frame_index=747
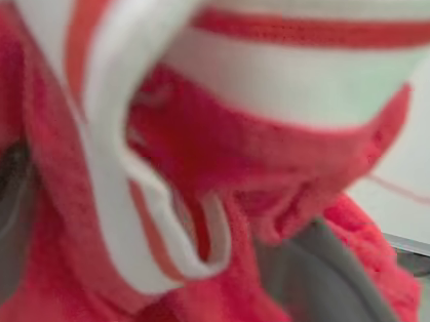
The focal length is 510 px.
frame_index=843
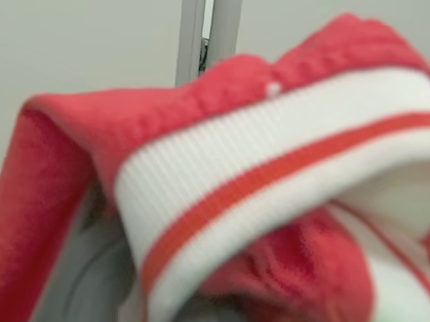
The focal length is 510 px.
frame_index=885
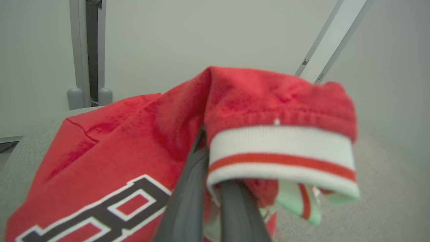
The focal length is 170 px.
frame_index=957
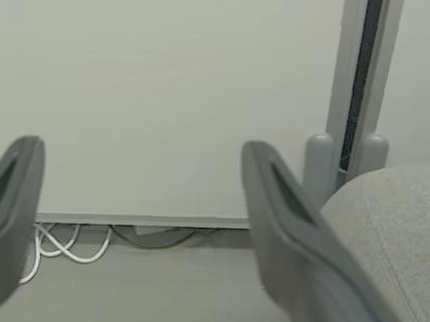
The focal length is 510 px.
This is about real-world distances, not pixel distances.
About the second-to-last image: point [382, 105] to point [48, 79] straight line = 1289 millimeters
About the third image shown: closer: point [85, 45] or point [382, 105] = point [85, 45]
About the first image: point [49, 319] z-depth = 107 millimeters
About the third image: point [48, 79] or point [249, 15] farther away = point [249, 15]
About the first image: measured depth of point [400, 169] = 678 millimeters
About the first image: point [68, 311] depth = 109 millimeters
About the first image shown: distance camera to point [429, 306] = 738 millimeters
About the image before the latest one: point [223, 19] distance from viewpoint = 582 millimeters
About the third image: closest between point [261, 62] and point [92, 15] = point [92, 15]
